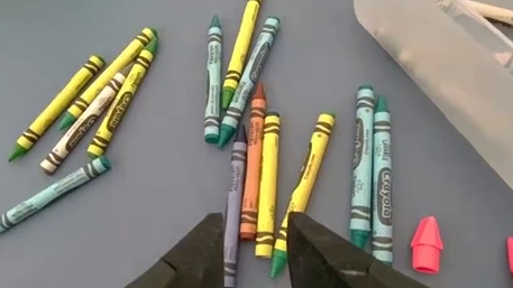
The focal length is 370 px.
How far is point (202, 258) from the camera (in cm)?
7.6
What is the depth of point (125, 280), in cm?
19.4
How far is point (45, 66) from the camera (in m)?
0.27
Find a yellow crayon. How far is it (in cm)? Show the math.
Pixel: (93, 65)
Opposite edges: (9, 160), (100, 57)
Apparent size = √((100 - 9)² + (160 - 57)²) = 137 px
Physical size ≈ 9.1 cm
Depth = focal length · physical size / apparent size = 370 · 9.1 / 137 = 24.6 cm
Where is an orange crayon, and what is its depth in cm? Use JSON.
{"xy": [248, 220], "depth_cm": 18.5}
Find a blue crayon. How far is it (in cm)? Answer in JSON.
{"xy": [253, 68], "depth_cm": 21.9}
